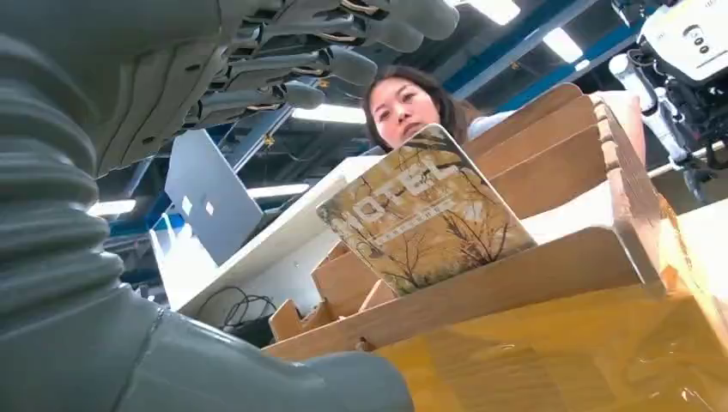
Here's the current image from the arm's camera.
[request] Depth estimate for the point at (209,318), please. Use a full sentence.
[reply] The estimated depth of the point at (209,318) from the camera is 102.4cm.
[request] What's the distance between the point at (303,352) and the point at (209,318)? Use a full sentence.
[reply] The segment joining the point at (303,352) and the point at (209,318) has a length of 98.4cm.
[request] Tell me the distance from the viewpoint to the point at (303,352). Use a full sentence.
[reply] From the lens, the point at (303,352) is about 16.7cm away.
